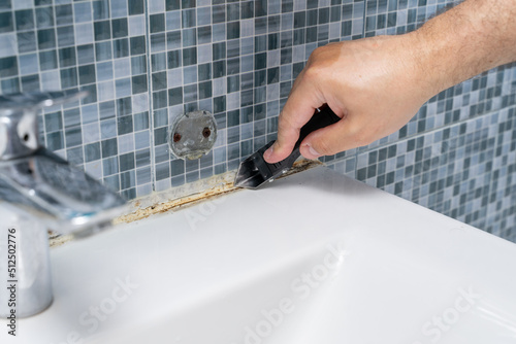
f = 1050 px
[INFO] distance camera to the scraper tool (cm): 99.2
